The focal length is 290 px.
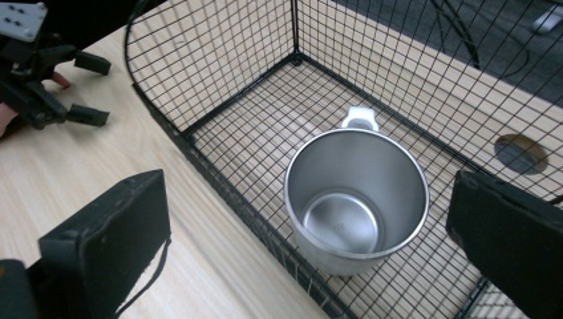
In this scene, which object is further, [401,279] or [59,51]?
[59,51]

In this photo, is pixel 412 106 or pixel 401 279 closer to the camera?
pixel 401 279

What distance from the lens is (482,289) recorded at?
238 millimetres

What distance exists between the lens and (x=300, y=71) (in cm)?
38.3

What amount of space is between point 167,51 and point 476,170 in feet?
1.395

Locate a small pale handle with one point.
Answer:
[359, 118]

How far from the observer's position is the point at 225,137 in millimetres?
339

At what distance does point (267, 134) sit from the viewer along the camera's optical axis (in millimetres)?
336

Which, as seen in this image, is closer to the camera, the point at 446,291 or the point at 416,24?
the point at 446,291

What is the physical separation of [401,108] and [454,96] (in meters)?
0.062

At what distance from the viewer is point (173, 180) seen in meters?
0.318

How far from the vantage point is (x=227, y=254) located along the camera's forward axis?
27.3 centimetres

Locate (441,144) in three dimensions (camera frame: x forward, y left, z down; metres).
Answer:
(0.307, -0.171, -0.016)

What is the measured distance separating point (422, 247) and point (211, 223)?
200 millimetres

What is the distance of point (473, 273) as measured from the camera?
0.245m

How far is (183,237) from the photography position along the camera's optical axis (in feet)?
0.935

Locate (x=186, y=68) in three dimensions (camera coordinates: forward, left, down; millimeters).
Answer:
(401, 132, -126)

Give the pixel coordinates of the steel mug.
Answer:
(356, 197)

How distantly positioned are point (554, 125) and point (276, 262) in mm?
328
